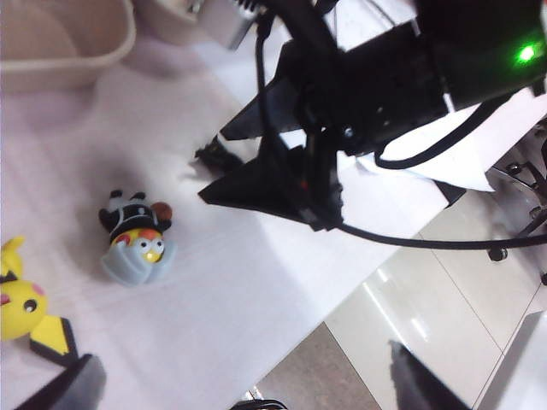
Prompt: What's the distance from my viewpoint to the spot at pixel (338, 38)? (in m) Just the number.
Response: 0.457

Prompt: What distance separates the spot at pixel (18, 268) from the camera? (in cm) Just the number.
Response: 20.1

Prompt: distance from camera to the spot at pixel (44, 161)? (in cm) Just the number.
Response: 24.8

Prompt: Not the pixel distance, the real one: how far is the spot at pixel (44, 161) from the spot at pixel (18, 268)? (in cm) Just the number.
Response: 7.8

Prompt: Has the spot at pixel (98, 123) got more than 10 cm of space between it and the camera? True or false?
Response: True.

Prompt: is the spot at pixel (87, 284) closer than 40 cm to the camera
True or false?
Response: True.

